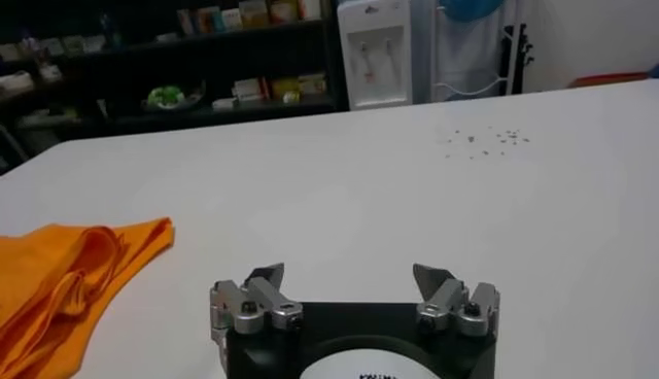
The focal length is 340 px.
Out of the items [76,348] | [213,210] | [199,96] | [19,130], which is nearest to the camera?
[76,348]

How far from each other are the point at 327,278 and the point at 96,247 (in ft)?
0.858

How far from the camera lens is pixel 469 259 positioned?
30.8 centimetres

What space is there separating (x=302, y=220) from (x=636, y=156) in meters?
0.397

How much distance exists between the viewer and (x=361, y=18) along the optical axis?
139.2 cm

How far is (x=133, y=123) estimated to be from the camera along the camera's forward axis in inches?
75.97

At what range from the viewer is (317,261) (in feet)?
1.105

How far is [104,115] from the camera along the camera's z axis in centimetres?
196.8

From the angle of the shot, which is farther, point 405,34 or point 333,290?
point 405,34

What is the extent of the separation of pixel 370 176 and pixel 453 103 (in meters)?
0.265

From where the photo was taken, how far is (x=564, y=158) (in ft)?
1.357

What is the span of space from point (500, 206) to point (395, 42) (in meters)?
1.267

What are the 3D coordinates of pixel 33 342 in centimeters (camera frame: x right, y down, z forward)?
(-26.1, 13.0, 29.6)

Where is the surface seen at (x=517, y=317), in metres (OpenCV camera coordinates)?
(0.139, 0.093, 0.255)

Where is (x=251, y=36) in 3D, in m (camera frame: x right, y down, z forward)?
(-0.447, -0.859, 1.863)

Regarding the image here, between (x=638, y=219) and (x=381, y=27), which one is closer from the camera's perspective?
(x=638, y=219)

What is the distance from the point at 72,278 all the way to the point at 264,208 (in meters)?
0.204

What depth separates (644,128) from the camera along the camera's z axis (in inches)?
17.27

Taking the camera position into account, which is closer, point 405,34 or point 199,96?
point 405,34

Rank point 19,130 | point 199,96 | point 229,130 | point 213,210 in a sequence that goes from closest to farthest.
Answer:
point 213,210
point 229,130
point 199,96
point 19,130

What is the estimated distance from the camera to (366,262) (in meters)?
0.325

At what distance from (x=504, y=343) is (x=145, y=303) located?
1.027 feet

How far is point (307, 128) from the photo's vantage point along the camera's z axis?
614 millimetres
